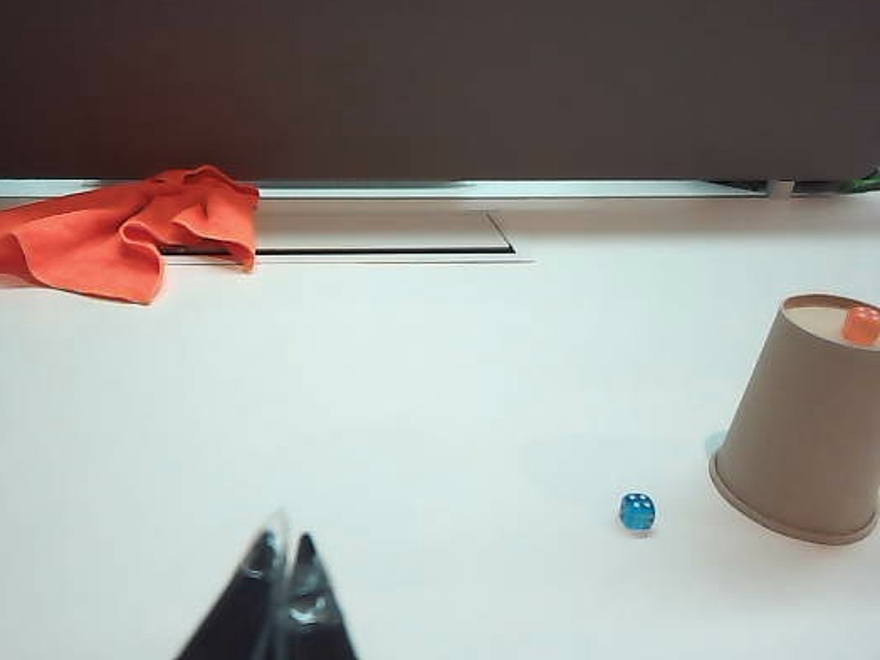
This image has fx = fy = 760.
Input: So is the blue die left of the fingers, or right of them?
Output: right
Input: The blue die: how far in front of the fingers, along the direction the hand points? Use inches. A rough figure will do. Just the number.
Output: 7
